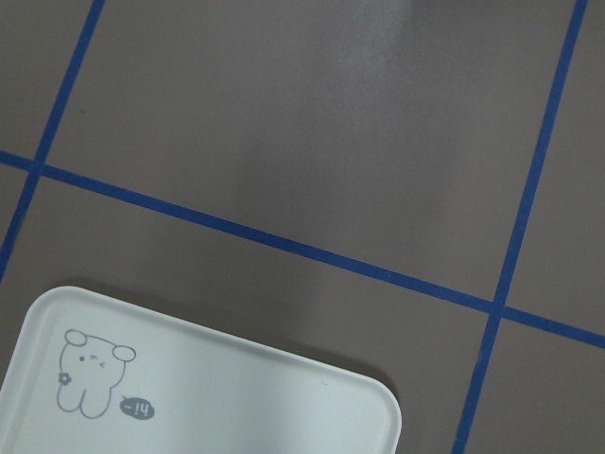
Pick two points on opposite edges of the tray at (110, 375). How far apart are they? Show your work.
Physical size ~ 27.0 cm
Edges: (8, 370), (344, 370)
Apparent size = 344 - 8 = 336 px
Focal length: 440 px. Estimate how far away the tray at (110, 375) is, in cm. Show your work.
Depth = focal length * physical size / apparent size = 440 * 27.0 / 336 = 35.4 cm
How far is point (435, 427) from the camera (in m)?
0.35
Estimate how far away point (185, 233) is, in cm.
36.5
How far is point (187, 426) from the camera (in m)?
0.35
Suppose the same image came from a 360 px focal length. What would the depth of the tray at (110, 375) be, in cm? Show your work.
Depth = focal length * physical size / apparent size = 360 * 27.0 / 336 = 28.9 cm
